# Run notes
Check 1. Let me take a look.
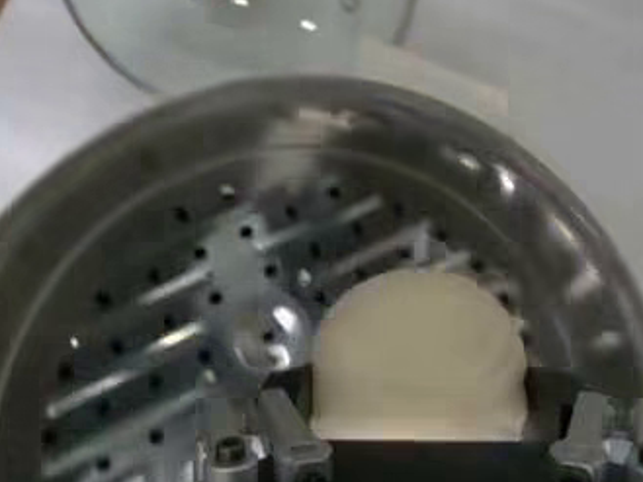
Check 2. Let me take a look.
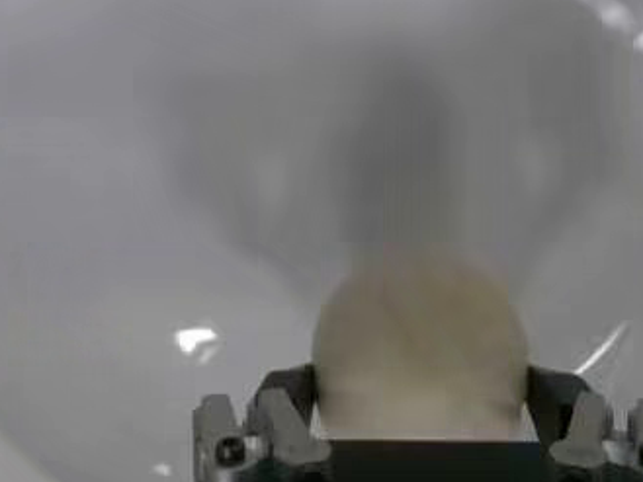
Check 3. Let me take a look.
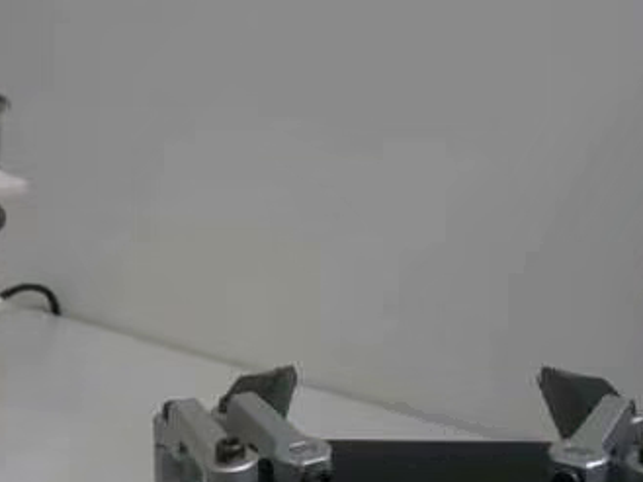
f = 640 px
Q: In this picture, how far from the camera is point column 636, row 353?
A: About 49.7 centimeters from the camera.
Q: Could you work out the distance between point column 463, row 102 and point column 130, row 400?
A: 35.6 centimeters
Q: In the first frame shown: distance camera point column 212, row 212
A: 32.2 centimeters from the camera.
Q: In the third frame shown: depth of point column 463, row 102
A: Point column 463, row 102 sits about 50.9 centimeters away.
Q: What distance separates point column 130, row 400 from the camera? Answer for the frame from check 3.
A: About 52.0 centimeters.
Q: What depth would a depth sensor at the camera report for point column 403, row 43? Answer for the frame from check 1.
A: Maybe 51.0 centimeters.
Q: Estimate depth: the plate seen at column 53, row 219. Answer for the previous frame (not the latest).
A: I'd say 27.5 centimeters.
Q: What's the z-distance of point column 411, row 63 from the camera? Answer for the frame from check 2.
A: Maybe 27.6 centimeters.
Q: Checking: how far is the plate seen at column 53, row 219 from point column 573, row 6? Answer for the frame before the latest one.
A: Close to 24.1 centimeters.
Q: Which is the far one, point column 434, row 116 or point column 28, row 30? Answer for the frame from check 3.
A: Point column 28, row 30 lies farther out.
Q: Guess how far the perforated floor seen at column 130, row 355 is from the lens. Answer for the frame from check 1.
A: Its depth is about 30.8 centimeters.
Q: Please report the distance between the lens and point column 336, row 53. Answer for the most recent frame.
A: 53.9 centimeters from the camera.
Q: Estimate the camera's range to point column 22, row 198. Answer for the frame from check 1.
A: About 24.5 centimeters from the camera.
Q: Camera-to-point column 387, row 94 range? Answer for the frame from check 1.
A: Roughly 27.7 centimeters.
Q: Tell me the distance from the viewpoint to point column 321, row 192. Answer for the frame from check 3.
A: Point column 321, row 192 sits about 56.1 centimeters away.
